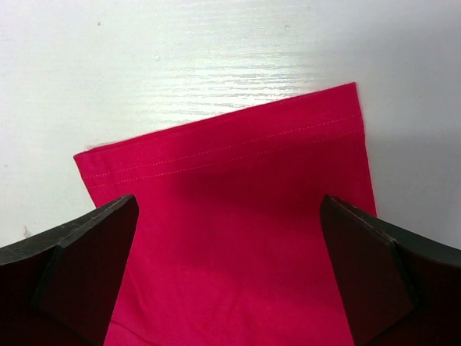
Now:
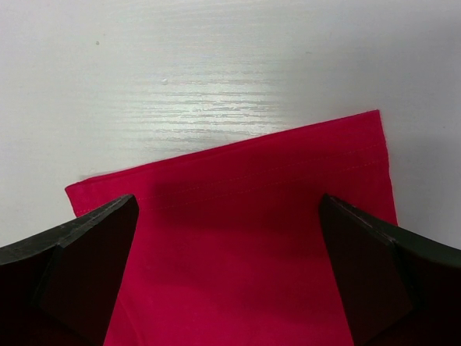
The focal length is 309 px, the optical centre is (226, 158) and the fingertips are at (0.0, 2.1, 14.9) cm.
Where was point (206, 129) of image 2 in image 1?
[194, 101]
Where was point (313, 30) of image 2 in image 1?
[291, 4]
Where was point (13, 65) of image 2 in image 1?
[29, 46]
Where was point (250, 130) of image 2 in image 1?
[234, 102]
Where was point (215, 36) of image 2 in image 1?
[201, 13]
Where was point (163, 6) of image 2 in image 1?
out of view
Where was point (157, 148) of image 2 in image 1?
[152, 120]
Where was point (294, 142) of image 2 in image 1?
[274, 113]
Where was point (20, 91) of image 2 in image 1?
[35, 70]
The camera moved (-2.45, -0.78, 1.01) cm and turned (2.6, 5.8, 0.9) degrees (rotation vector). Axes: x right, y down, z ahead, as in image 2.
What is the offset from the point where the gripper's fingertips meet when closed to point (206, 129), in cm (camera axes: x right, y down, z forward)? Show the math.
Same point in image 1: (194, 101)
Lens distortion: small
Corrected for the turn = (194, 101) rotated by (-2.6, -5.8, -0.9) degrees = (161, 115)
Parallax in x = 161 - 206 = -45 px
Pixels from centre = 161 - 226 = -65 px
Depth = (focal length × move right - pixels from centre × move ahead) / parallax = (309 × (-2.45) - (-65) × 1.01) / (-45) = (-757.05 - (-65.65)) / (-45) = -691.4 / (-45) = 15.4 cm
Right of the camera = (x - centre x) × depth / focal length = (206 - 226) × 15.4 / 309 = -1.0 cm
Down from the camera = (y - centre y) × depth / focal length = (129 - 158) × 15.4 / 309 = -1.4 cm
Offset = (right, down, depth) - fingertips = (-1.0, -1.4, 15.4) - (0.0, 2.1, 14.9) = (-1.0, -3.5, 0.5) cm
Between the fingers? no
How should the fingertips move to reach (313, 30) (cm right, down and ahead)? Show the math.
Same point in image 1: (291, 4)
Lens distortion: small
Corrected for the turn = (291, 4) rotated by (-2.6, -5.8, -0.9) degrees = (256, 23)
Parallax in x = 256 - 313 = -57 px
Pixels from centre = 256 - 226 = 30 px
Depth = (focal length × move right - pixels from centre × move ahead) / parallax = (309 × (-2.45) - 30 × 1.01) / (-57) = (-757.05 - 30.3) / (-57) = -787.35 / (-57) = 13.8 cm
Right of the camera = (x - centre x) × depth / focal length = (313 - 226) × 13.8 / 309 = 3.9 cm
Down from the camera = (y - centre y) × depth / focal length = (30 - 158) × 13.8 / 309 = -5.7 cm
Offset = (right, down, depth) - fingertips = (3.9, -5.7, 13.8) - (0.0, 2.1, 14.9) = (3.9, -7.8, -1.1) cm
Between the fingers? no
